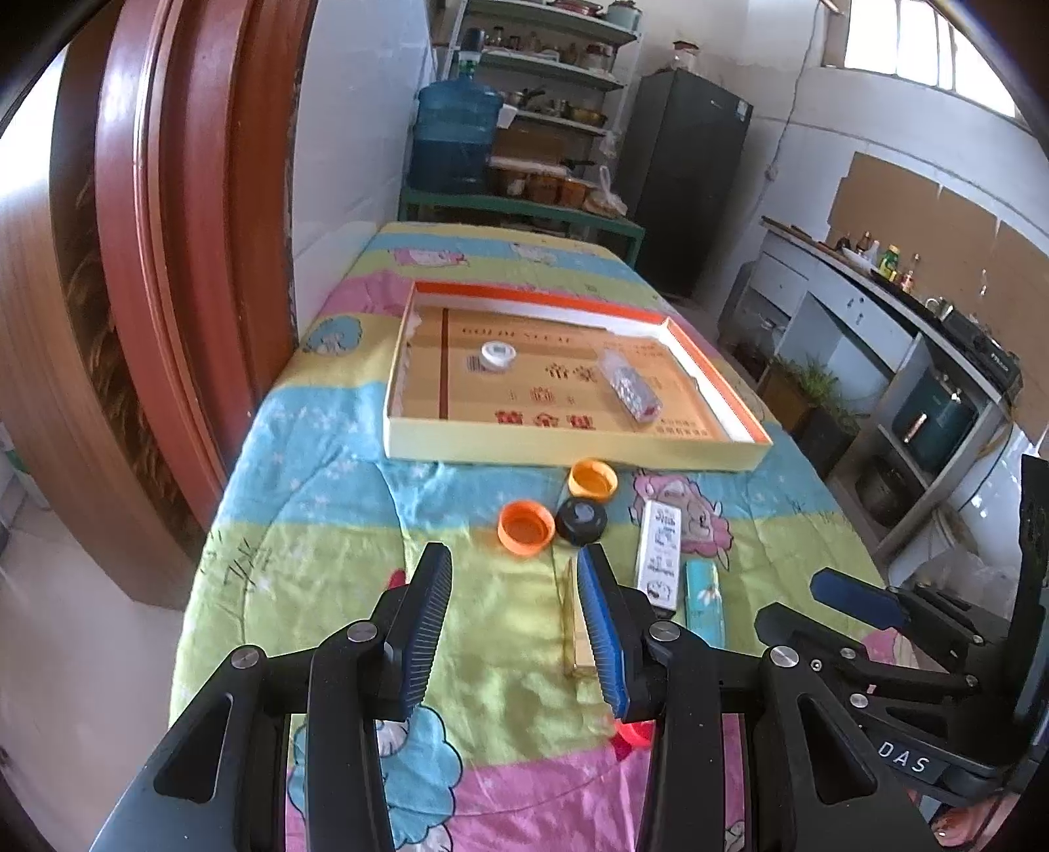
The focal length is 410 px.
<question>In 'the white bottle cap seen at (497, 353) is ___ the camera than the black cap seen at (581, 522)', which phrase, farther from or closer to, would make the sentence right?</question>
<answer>farther from</answer>
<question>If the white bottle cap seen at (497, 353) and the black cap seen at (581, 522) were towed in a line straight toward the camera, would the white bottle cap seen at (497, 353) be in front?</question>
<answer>no</answer>
